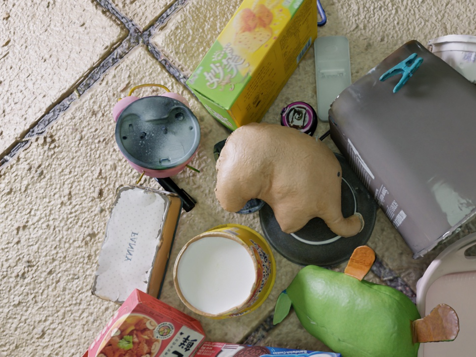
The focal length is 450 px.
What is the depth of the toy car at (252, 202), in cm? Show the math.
Opposite edges: (214, 144), (255, 212)
Real span ≈ 11.8 cm
Span in pixels = √((255 - 214)² + (212 - 144)²) = 79 px
Distance from the camera = focal length × real span / span in pixels = 450 × 11.8 / 79 = 67.2 cm
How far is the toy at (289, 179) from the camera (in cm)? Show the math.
Opposite edges: (215, 167), (364, 222)
Real span ≈ 22.0 cm
Span in pixels = √((364 - 215)² + (222 - 167)²) = 159 px
Distance from the camera = focal length × real span / span in pixels = 450 × 22.0 / 159 = 62.3 cm
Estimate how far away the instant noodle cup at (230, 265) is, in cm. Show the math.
Opposite edges: (173, 271), (276, 271)
Real span ≈ 14.1 cm
Span in pixels = 276 - 173 = 103 px
Distance from the camera = focal length × real span / span in pixels = 450 × 14.1 / 103 = 61.6 cm
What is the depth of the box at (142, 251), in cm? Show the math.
Opposite edges: (150, 188), (121, 303)
Real span ≈ 17.0 cm
Span in pixels = √((150 - 121)² + (303 - 188)²) = 119 px
Distance from the camera = focal length × real span / span in pixels = 450 × 17.0 / 119 = 64.3 cm
